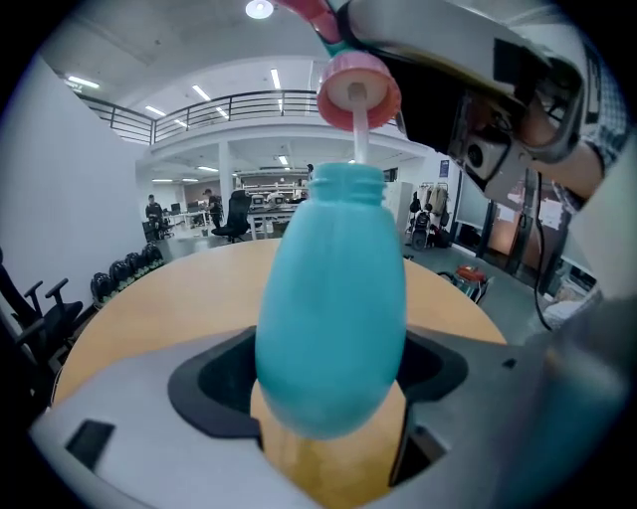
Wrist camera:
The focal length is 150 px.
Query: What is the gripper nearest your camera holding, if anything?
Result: A teal bottle
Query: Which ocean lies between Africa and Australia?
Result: The Indian Ocean lies between Africa and Australia.
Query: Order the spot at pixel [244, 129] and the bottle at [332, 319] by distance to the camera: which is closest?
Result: The bottle at [332, 319].
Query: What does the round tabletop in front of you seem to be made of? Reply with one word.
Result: Wood
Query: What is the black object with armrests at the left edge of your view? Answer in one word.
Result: Chair
